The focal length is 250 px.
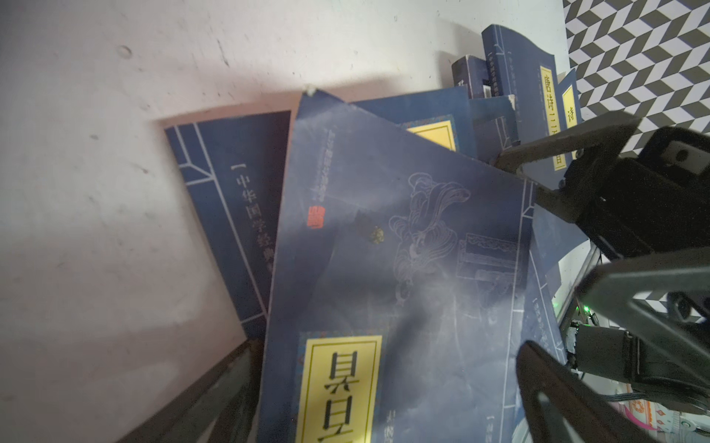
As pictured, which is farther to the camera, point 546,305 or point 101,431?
point 546,305

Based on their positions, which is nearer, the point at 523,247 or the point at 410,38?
the point at 523,247

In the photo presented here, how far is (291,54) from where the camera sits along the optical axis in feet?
0.403

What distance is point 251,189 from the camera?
97mm

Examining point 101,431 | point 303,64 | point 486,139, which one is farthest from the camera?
point 486,139

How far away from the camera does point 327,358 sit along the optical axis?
0.313 ft

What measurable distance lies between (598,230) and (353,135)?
173 millimetres

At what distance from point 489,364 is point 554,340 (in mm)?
86

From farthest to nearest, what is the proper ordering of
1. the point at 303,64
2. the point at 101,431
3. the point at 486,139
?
1. the point at 486,139
2. the point at 303,64
3. the point at 101,431

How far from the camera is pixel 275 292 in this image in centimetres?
8.7

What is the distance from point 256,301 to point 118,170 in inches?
2.45

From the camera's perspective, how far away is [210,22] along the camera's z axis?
10.4 centimetres

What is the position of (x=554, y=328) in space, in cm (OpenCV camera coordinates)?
(13.5, 6.7, 18.1)

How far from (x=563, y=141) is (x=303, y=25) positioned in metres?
0.164

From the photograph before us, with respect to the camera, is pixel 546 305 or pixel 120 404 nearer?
pixel 120 404

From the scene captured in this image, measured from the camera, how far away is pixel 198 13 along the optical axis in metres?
0.102

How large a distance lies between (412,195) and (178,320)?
4.06 inches

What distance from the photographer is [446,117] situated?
13.9 cm

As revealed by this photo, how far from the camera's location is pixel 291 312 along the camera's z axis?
8.9 cm

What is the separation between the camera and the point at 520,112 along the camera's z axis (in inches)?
8.11

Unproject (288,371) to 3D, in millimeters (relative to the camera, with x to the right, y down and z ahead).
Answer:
(-29, 48, 89)

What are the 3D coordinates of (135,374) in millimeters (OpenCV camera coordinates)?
(-78, 45, 82)

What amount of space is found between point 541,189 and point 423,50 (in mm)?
130
